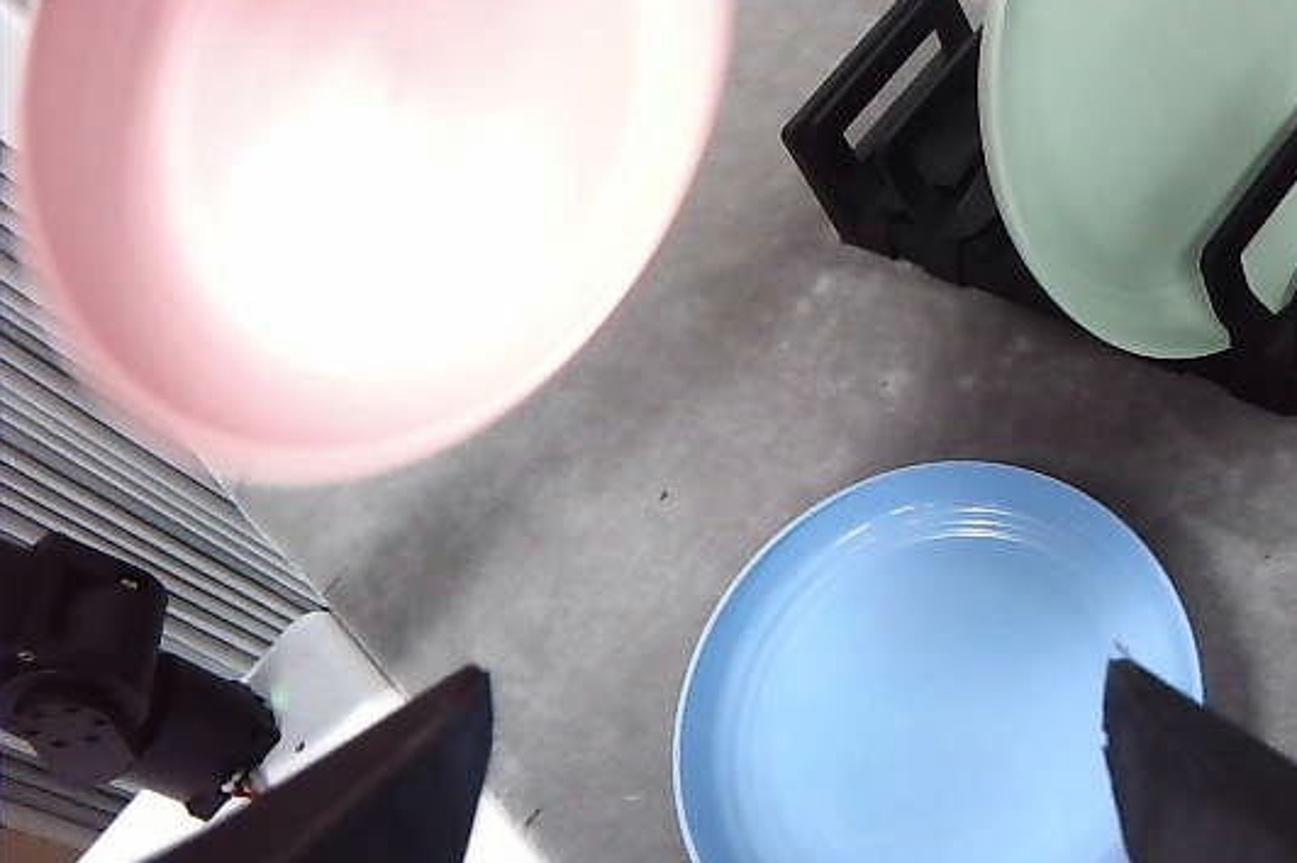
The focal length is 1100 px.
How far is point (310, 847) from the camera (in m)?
0.084
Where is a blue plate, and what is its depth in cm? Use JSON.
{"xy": [893, 798], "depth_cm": 39.8}
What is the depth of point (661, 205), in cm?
26.9
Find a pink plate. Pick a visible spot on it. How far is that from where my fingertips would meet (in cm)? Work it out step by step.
Where the fingertips would meet: pixel (806, 699), depth ≈ 12.3 cm
Pink plate: pixel (369, 110), depth ≈ 30.1 cm
Forward = object depth - fingertip depth = 30.1 - 12.3 = 17.8 cm
Right of the fingertips ≈ -11.8 cm
Down from the fingertips ≈ -11.8 cm
Total distance = √(forward² + right² + down²) = √(17.8² + (-11.8)² + (-11.8)²) = 24.4 cm
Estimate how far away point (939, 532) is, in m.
0.446
